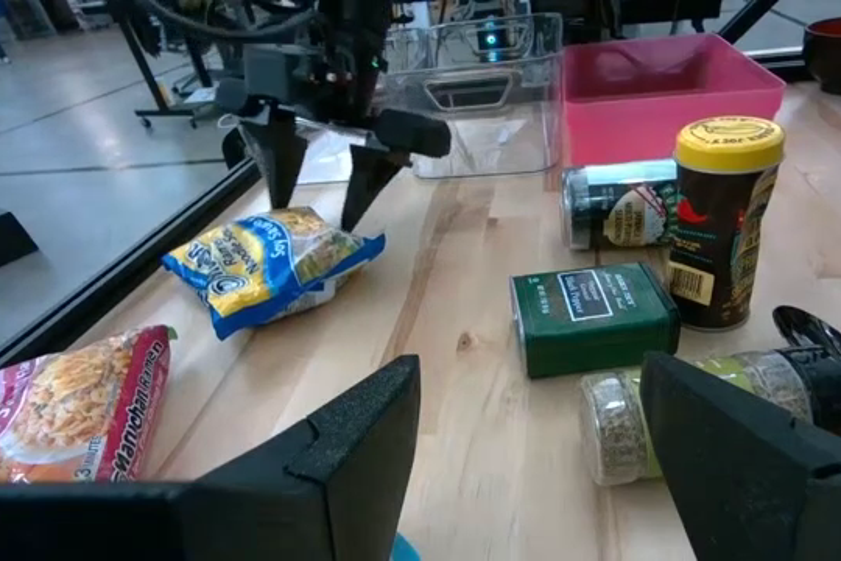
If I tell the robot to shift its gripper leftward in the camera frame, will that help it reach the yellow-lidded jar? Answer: no
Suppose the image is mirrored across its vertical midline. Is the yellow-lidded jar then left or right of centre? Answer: left
